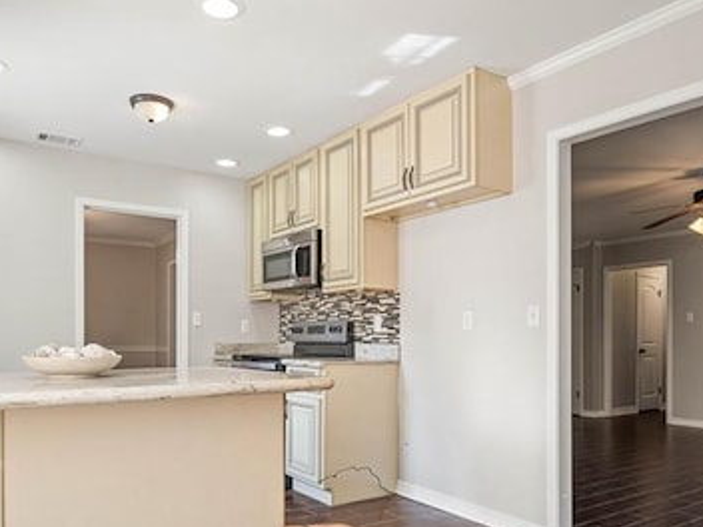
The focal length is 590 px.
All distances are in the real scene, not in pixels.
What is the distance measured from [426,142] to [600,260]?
18.3ft

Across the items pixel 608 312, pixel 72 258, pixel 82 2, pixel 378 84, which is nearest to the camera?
pixel 82 2

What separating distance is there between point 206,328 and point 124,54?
251 cm

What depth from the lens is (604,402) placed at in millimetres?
7843

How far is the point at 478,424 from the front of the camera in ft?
11.0

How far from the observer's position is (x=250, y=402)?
199 centimetres

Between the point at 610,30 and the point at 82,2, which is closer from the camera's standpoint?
the point at 82,2

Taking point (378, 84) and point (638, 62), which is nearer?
point (638, 62)

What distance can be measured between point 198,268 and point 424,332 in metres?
2.09

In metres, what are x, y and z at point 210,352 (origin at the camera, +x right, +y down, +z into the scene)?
(-1.21, 0.76, 4.85)

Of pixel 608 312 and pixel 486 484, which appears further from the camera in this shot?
pixel 608 312

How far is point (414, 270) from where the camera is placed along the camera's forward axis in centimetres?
388

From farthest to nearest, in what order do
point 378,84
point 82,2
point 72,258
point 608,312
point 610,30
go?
point 608,312 > point 72,258 > point 378,84 > point 610,30 > point 82,2

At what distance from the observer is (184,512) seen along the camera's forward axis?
1.81 m

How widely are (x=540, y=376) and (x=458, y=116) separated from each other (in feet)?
4.63

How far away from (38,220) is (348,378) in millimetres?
2480

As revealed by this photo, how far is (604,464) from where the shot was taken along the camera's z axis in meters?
4.85

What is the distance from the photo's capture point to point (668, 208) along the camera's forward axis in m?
6.28

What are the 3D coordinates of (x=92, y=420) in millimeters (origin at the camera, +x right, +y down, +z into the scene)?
(-773, 468, 1653)

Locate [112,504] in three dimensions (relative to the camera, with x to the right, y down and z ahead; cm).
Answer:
(-73, 73, 167)

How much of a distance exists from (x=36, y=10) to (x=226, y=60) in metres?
0.86

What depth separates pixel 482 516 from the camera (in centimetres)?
324

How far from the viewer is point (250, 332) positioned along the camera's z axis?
508 cm
